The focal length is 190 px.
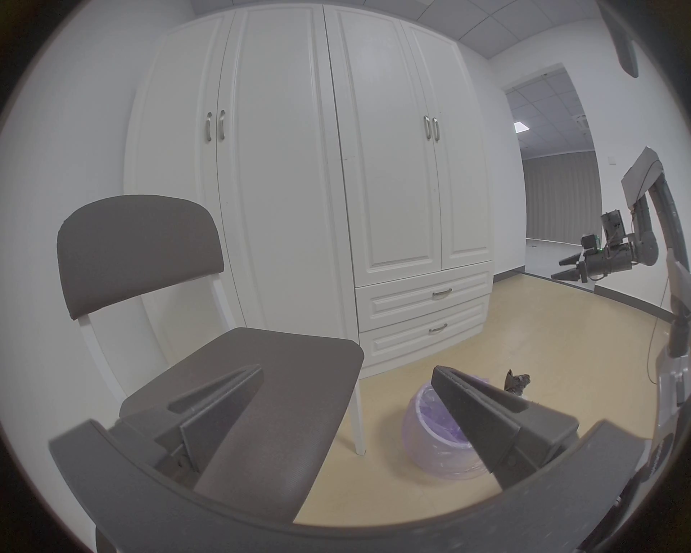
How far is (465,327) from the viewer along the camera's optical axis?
889 millimetres

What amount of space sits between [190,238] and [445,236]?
0.87 metres

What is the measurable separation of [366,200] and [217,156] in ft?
1.66

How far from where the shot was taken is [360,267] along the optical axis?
0.65 meters

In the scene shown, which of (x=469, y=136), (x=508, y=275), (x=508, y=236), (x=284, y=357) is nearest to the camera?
(x=284, y=357)

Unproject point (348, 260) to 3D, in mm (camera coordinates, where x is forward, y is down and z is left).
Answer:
(634, -57, -10)

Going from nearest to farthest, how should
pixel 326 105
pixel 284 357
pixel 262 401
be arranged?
1. pixel 262 401
2. pixel 284 357
3. pixel 326 105

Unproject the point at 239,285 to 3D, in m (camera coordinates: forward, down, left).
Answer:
(0.556, 0.026, 0.342)

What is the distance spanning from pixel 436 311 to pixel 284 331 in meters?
0.65

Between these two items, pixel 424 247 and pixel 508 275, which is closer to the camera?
pixel 424 247

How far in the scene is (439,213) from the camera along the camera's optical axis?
69.1 cm

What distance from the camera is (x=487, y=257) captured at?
82.2 cm

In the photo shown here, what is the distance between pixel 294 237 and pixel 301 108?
43.9 cm

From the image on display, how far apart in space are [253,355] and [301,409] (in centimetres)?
17.6

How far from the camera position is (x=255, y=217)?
52.5 centimetres

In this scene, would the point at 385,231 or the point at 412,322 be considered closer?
the point at 385,231

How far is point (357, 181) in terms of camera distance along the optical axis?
1.904ft

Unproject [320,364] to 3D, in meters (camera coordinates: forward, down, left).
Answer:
(0.300, 0.150, 0.042)

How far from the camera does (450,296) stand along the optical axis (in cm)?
79.3

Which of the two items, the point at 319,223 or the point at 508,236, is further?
the point at 508,236

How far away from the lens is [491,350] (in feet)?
2.60

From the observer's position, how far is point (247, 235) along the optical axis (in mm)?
530

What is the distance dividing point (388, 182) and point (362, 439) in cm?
81.8
